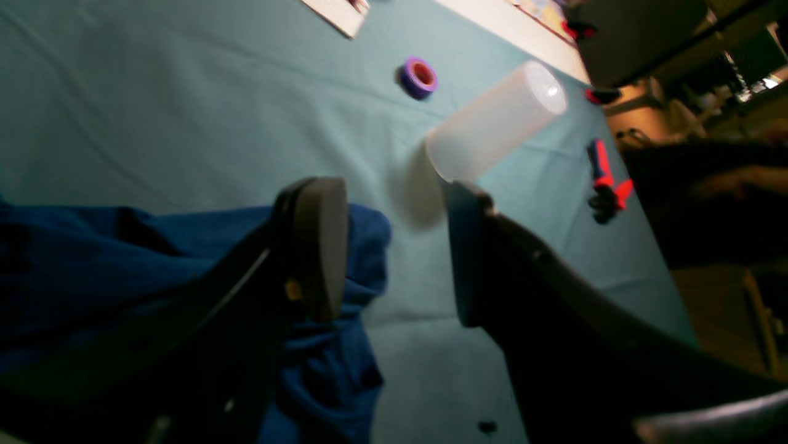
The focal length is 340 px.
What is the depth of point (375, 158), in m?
0.348
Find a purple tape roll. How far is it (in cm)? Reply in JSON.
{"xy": [417, 76], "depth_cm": 43.2}
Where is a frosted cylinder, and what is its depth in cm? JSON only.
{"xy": [488, 128], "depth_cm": 34.1}
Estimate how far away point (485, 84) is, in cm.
53.3
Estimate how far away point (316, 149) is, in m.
0.310
